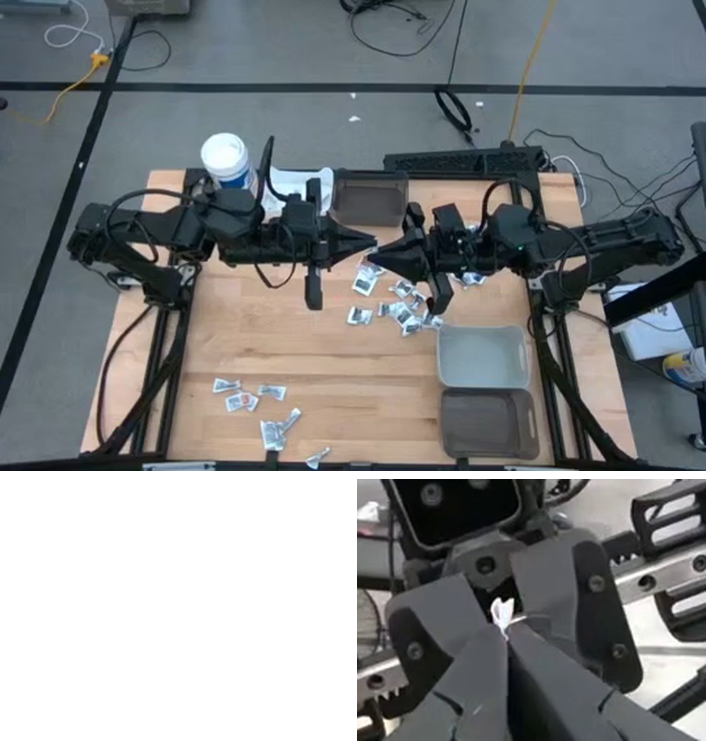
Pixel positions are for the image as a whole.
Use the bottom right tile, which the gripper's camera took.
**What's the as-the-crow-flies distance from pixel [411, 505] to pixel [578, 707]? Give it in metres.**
Roughly 0.144 m

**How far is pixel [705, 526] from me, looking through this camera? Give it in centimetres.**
Roughly 21.8 cm

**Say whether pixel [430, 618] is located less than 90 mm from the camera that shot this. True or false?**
False

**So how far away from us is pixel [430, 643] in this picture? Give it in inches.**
Roughly 7.3 in

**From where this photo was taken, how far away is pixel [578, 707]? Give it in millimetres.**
Roughly 72 mm

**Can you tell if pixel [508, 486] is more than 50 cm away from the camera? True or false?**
False

